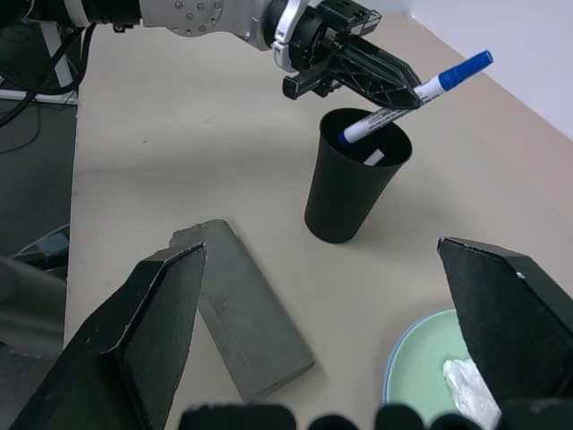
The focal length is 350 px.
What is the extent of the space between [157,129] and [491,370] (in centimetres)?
42.4

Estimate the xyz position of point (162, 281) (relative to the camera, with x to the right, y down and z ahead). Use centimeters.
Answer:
(-2.5, 1.4, 7.3)

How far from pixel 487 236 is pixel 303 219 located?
0.744ft

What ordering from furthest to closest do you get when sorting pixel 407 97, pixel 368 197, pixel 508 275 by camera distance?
pixel 368 197 → pixel 407 97 → pixel 508 275

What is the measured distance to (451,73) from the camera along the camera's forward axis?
0.235 meters

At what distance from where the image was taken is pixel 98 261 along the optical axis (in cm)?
30.3

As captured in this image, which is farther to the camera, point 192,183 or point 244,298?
point 192,183

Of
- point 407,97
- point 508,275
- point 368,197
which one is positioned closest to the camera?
point 508,275

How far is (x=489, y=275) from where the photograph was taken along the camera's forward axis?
0.080 metres

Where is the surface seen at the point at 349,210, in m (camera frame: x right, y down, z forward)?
(0.063, -0.004, 0.327)

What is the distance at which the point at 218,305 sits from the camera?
0.905ft

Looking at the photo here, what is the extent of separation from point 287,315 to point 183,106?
325mm

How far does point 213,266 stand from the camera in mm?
295

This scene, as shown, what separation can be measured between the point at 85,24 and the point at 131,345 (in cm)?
29.5

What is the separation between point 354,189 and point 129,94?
341 millimetres

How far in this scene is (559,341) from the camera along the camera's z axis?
61 mm

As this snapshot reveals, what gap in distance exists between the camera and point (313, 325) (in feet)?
0.955

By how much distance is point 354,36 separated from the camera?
0.879 feet

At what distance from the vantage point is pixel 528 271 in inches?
2.82

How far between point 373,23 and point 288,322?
25.1cm

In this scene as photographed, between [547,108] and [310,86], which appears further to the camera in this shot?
[547,108]

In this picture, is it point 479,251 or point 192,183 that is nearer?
point 479,251

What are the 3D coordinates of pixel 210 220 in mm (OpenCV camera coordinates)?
(-65, 6, 323)
